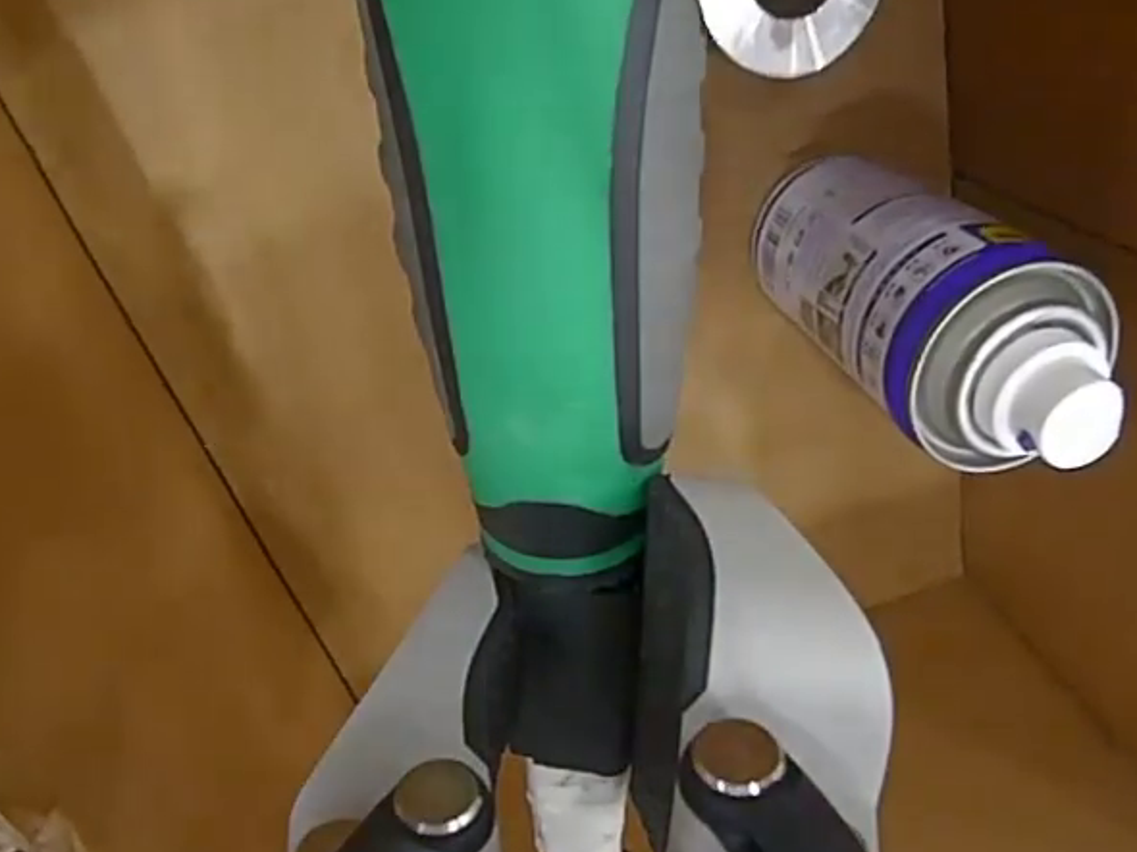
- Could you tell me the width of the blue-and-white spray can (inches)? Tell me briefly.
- Looks like 2 inches.
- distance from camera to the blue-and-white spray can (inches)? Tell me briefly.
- Around 7 inches.
